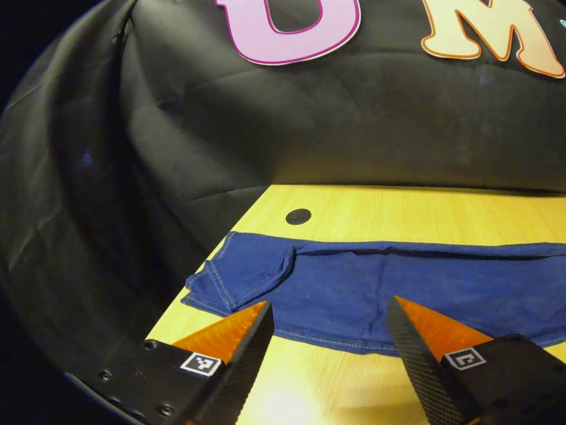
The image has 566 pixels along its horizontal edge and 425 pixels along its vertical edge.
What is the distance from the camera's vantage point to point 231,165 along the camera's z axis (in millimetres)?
626

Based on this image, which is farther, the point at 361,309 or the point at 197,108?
the point at 197,108

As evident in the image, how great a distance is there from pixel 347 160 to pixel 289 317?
37.2 centimetres

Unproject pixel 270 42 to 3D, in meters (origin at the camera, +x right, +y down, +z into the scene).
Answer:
(-0.046, -0.374, 0.340)

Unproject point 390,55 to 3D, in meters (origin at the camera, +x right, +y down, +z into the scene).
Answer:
(0.165, -0.305, 0.276)

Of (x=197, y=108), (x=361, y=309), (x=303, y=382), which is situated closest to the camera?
(x=303, y=382)

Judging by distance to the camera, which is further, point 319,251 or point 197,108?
point 197,108

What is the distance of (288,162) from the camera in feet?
1.794

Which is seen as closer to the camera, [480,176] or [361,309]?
[361,309]

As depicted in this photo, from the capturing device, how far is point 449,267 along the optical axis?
10.36 inches

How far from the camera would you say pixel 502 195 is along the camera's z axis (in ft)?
1.119

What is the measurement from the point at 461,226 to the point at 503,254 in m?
0.110

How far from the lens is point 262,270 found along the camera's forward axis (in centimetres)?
37.3

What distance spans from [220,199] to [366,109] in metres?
0.514

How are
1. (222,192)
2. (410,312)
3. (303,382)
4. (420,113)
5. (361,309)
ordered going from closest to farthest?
1. (410,312)
2. (303,382)
3. (361,309)
4. (420,113)
5. (222,192)

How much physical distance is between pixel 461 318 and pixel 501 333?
0.064 m

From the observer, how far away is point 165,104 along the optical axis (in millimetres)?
559

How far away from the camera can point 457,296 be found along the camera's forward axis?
22.0cm

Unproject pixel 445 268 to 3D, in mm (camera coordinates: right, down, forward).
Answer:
(230, 95, 265)

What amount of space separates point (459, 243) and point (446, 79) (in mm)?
326

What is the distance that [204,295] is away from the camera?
0.359 metres

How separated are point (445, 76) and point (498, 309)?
41.8cm

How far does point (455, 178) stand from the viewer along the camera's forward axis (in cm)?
38.4
